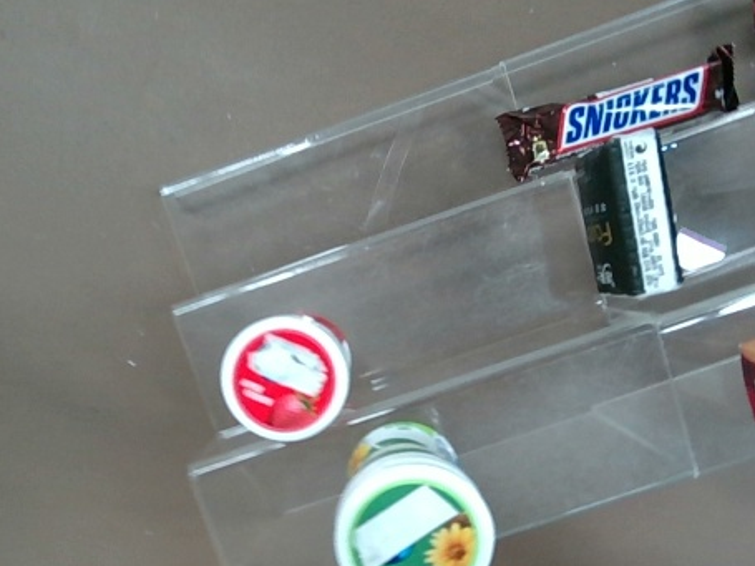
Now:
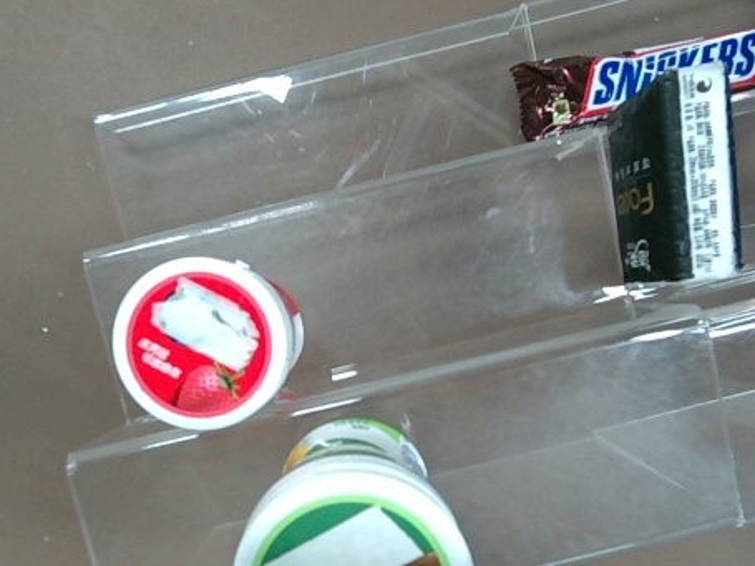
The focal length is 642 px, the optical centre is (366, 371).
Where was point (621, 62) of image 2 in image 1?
[586, 106]
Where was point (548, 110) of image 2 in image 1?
[529, 149]
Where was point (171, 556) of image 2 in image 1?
[272, 534]
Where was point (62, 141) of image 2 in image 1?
[132, 209]
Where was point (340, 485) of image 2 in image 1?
[400, 473]
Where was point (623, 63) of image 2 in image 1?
[587, 108]
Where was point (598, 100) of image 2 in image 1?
[569, 139]
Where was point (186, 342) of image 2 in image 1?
[275, 380]
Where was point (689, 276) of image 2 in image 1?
[642, 291]
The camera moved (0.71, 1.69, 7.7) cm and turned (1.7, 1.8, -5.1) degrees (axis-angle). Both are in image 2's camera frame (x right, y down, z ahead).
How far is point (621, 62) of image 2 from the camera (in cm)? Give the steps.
Match in image 1: (586, 106)
Lens distortion: small
Without the rotation = (586, 106) rotated by (-1.7, -1.8, 5.1) degrees = (583, 150)
Parallax in y = 150 - 62 = 88 px
Pixels from centre = 150 - 371 = -221 px
Depth = (focal length * move down - pixels from centre * move ahead) / parallax = (642 * 1.69 - (-221) * 7.7) / 88 = (1084.98 - (-1701.7)) / 88 = 2786.68 / 88 = 31.7 cm
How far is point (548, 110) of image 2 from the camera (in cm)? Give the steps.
Match in image 1: (529, 149)
Lens distortion: small
Without the rotation = (529, 149) rotated by (-1.7, -1.8, 5.1) degrees = (524, 186)
Parallax in y = 186 - 110 = 76 px
Pixels from centre = 186 - 371 = -185 px
Depth = (focal length * move down - pixels from centre * move ahead) / parallax = (642 * 1.69 - (-185) * 7.7) / 76 = (1084.98 - (-1424.5)) / 76 = 2509.48 / 76 = 33.0 cm
